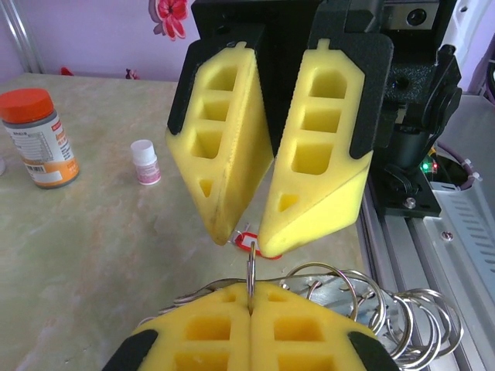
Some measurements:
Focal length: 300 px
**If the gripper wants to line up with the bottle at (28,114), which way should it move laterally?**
Left

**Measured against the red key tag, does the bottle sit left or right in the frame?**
Left

